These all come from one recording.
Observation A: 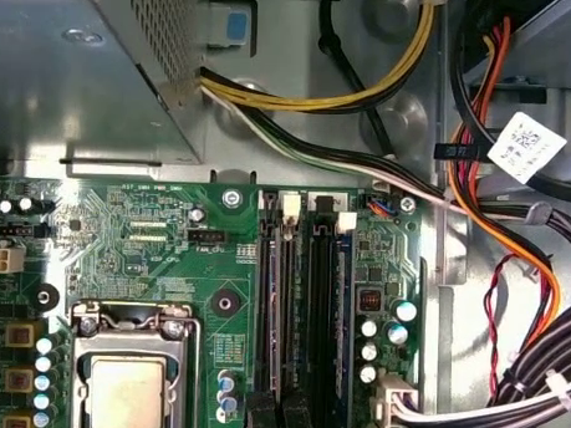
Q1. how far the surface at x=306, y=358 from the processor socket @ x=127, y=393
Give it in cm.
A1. 7.2

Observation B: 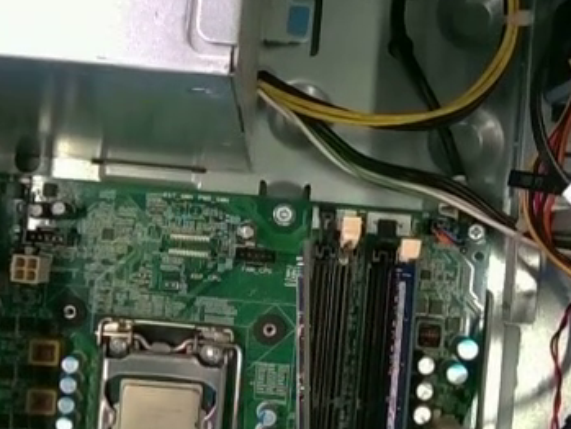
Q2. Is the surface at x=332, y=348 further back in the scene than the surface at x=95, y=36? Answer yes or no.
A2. Yes

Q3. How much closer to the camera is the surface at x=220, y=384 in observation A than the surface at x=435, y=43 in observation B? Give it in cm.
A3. 6.6

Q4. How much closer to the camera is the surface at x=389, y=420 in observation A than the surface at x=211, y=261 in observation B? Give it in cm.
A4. 6.2

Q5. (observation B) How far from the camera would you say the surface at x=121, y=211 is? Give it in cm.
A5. 24.2

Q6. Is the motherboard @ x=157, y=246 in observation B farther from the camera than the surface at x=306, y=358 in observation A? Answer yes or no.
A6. Yes

